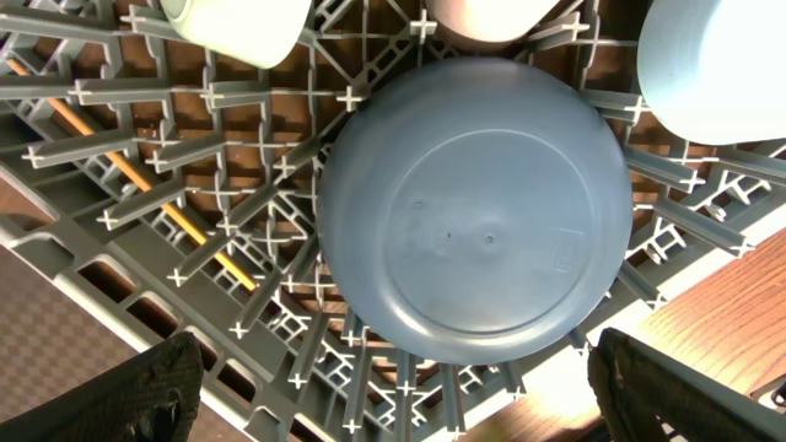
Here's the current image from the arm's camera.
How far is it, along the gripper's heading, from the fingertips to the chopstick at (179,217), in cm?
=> 21.5cm
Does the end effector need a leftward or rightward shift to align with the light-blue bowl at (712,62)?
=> right
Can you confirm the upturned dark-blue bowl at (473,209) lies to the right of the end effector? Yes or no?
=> yes
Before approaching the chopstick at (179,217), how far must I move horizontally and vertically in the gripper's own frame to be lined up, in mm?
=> left: 169mm, then down: 59mm
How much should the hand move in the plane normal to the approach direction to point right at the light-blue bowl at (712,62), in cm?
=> right: 15.8cm, then up: 6.1cm
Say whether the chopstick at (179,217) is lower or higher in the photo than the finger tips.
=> higher
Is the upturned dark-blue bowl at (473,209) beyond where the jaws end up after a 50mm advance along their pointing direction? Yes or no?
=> yes
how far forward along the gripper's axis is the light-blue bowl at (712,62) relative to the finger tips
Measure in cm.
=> 13.8cm
